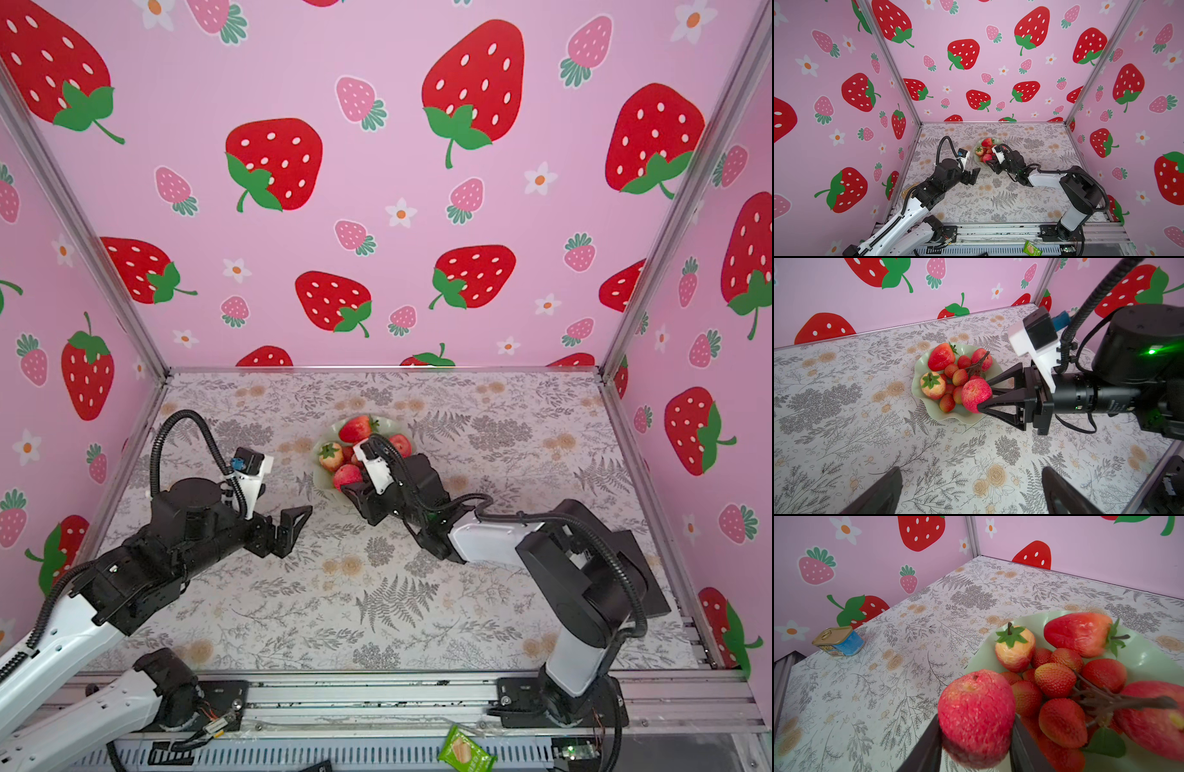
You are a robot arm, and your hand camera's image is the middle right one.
<question>Tell me whether the jaws would still fall short of the big red strawberry seen at (940, 356) once pushed 10 cm along their axis. Reply YES or NO.</question>
<answer>YES</answer>
<question>Quick one: lateral offset from the jaws to the big red strawberry seen at (940, 356) in centimetres?</question>
<answer>Left 7.8 cm</answer>
<question>What lateral offset separates the paler strawberry seen at (933, 388) from the gripper's fingertips in centimetres?</question>
<answer>Left 8.3 cm</answer>
